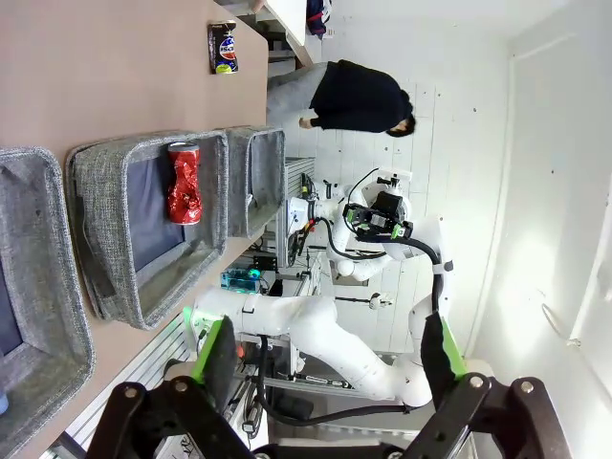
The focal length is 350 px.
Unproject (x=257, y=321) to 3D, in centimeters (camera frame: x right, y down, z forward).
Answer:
(-13.8, 23.4, 90.4)

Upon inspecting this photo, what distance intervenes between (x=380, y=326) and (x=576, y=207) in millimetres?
2521

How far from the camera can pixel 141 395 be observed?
0.093 m

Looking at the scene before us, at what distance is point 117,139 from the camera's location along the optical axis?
0.397 meters

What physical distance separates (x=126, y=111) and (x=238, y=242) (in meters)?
0.507

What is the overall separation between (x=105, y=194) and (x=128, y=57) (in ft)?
0.713

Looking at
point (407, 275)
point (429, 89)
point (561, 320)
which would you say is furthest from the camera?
point (407, 275)

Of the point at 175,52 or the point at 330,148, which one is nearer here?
the point at 175,52

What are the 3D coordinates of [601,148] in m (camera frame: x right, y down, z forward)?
(1.792, -0.527, 1.538)

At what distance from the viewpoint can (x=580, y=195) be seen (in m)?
1.788

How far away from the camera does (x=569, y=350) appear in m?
1.728

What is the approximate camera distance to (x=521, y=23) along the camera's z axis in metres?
2.294

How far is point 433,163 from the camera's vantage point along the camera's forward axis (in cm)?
329.3

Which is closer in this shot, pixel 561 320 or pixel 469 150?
pixel 561 320

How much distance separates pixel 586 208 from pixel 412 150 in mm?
1885

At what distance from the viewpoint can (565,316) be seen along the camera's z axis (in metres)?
1.844

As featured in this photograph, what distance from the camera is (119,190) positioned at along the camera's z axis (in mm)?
304

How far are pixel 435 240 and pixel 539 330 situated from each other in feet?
6.837

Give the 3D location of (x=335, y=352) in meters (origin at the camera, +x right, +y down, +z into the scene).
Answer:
(0.066, 0.300, 0.849)

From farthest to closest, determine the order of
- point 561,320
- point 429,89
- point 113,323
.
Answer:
1. point 429,89
2. point 561,320
3. point 113,323

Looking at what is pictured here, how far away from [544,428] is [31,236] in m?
0.389

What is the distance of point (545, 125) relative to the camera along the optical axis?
2.275m

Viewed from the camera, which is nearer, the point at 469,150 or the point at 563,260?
the point at 563,260
